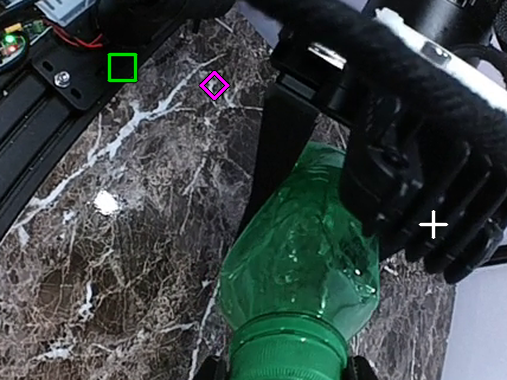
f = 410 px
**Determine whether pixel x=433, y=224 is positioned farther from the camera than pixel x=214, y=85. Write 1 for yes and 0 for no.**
0

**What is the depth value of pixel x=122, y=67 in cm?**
35.5 cm

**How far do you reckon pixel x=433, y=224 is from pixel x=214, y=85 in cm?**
39.3 cm

